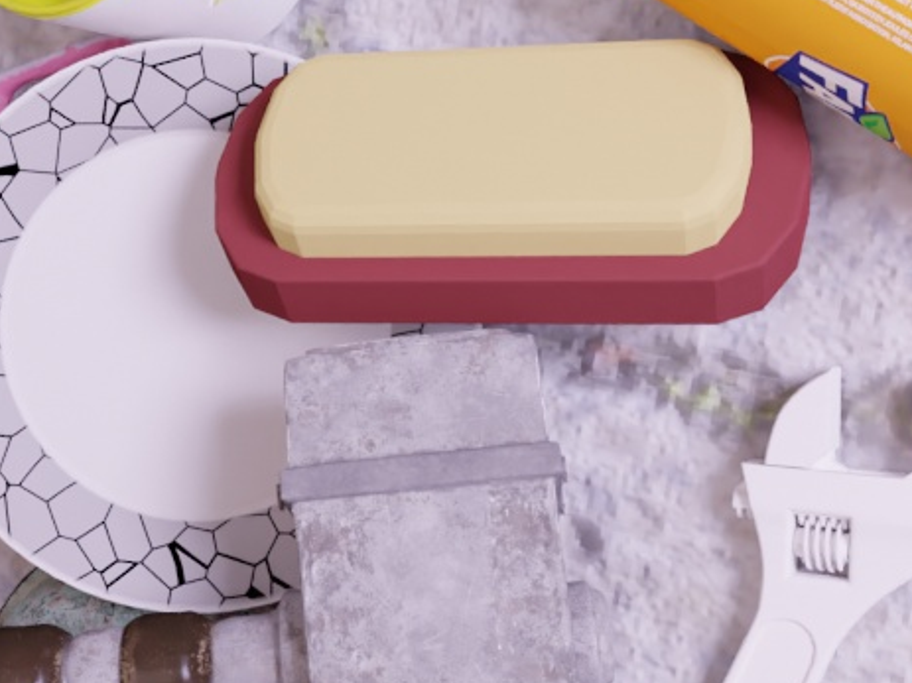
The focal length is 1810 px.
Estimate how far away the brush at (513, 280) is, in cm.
53.1
